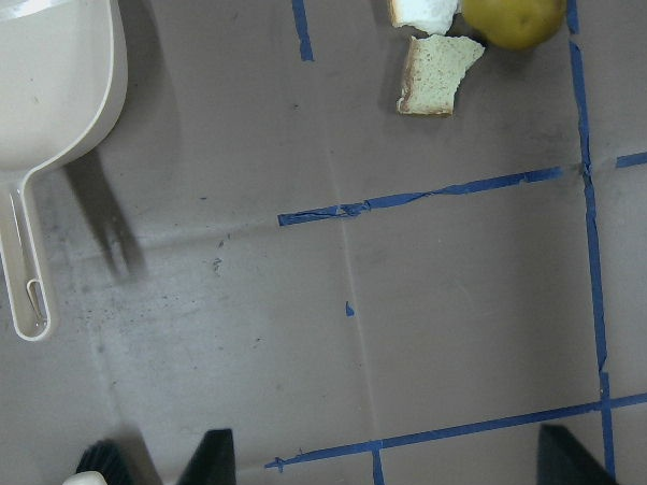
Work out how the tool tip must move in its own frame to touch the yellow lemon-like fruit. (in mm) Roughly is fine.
Right 119 millimetres, up 216 millimetres, forward 263 millimetres.
